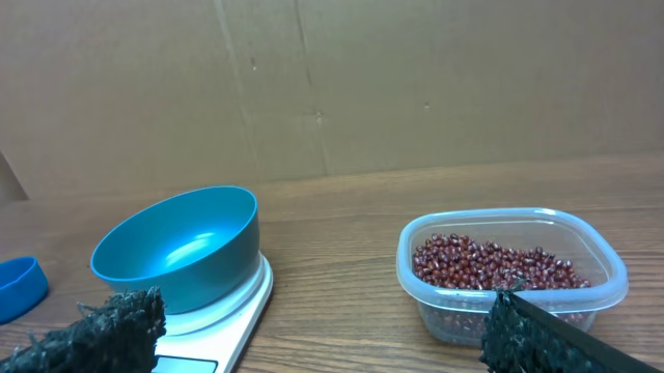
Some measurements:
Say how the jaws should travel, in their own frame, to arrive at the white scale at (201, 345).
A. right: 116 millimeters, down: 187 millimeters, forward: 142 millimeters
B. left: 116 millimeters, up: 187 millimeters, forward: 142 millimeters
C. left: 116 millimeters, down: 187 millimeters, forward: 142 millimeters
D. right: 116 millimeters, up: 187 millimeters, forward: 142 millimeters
C
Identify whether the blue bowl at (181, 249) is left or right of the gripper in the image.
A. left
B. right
A
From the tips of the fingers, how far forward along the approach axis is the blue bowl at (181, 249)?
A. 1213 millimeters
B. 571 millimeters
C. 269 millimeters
C
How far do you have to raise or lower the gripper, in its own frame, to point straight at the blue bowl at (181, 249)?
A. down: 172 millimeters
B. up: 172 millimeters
A
